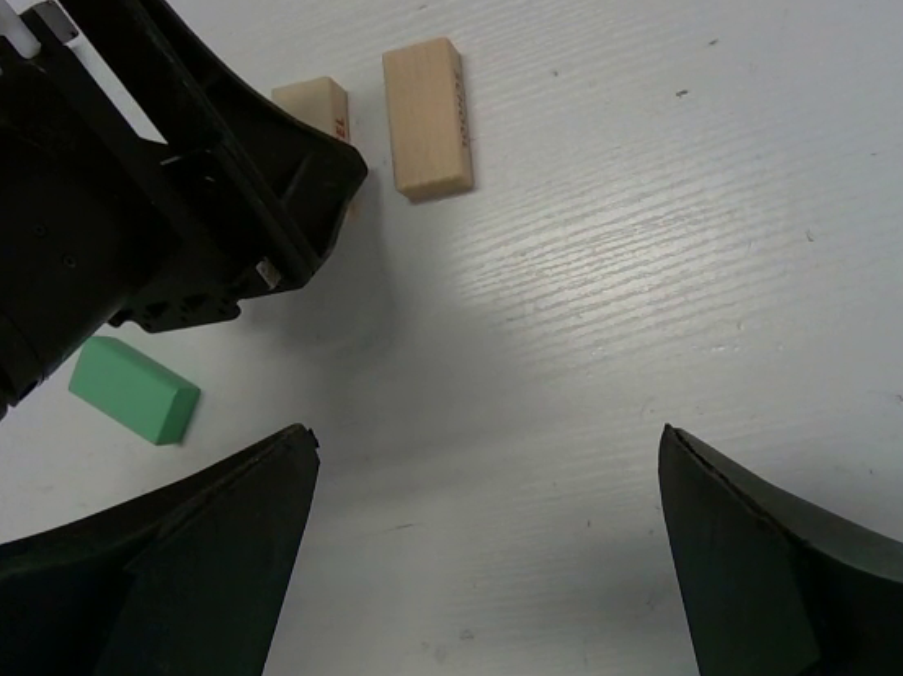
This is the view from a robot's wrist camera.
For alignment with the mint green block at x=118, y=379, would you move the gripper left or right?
left

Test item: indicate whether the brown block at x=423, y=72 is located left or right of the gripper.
left

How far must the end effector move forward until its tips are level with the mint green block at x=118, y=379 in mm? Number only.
103

